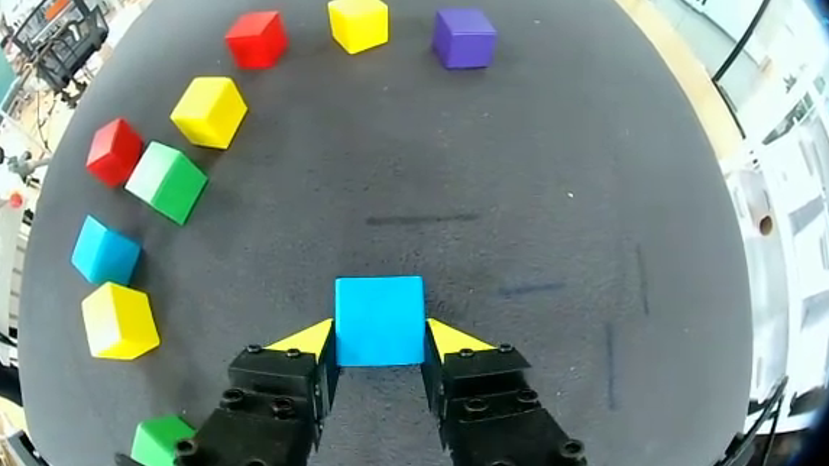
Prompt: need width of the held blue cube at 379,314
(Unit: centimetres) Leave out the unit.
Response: 3.1

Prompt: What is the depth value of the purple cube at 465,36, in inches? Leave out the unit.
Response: 6.1

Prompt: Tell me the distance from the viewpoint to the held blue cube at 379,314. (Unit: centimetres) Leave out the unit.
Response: 10.0

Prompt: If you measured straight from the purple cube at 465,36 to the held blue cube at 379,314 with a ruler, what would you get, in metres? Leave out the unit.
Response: 0.156

